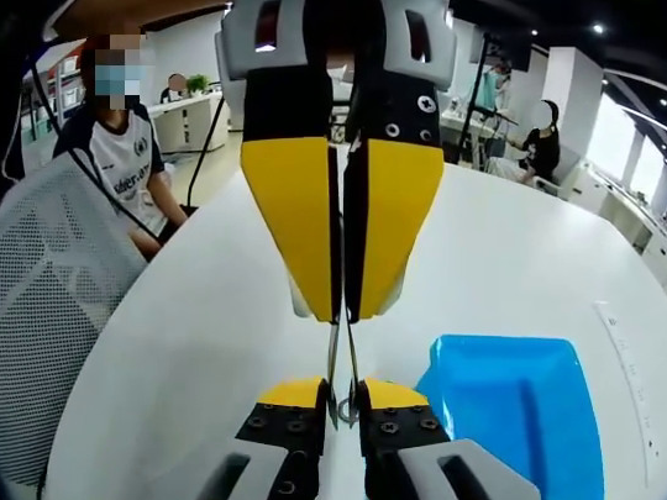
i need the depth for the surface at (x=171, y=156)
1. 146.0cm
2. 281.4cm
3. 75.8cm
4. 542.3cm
2. 281.4cm
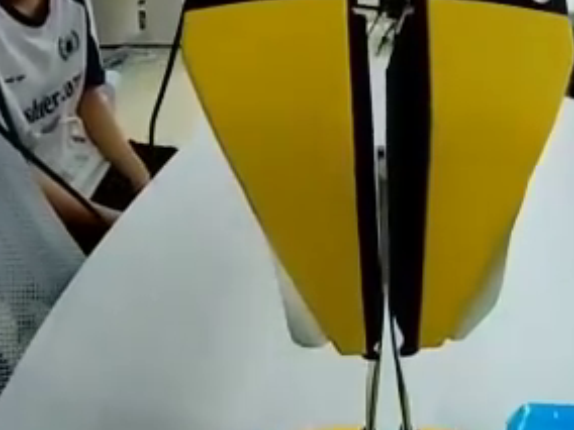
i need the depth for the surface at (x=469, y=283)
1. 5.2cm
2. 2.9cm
1. 5.2cm
